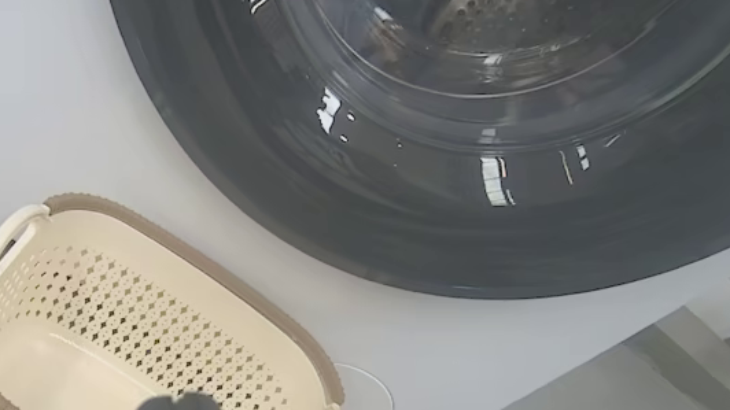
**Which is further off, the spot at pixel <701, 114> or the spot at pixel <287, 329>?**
The spot at pixel <287, 329>

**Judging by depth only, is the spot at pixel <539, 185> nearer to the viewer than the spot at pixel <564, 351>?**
Yes

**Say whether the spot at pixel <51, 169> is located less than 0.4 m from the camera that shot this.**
No

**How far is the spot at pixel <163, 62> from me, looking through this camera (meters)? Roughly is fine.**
0.40 m

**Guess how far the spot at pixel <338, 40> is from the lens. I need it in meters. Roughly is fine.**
0.45 m

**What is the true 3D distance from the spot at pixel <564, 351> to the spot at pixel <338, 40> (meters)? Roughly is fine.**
0.29 m

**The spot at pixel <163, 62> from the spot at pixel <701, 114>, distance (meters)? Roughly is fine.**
0.30 m

